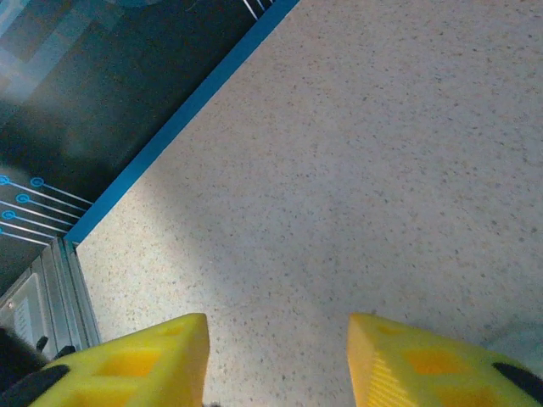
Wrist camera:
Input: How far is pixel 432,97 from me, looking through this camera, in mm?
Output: 339 millimetres.
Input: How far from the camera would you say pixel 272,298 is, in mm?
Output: 345 millimetres.
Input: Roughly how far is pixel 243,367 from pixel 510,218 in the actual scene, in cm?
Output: 28 centimetres.
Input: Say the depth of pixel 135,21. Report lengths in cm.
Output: 46 centimetres.
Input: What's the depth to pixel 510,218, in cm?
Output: 27 centimetres.
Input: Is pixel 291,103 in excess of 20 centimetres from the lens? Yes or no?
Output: Yes.
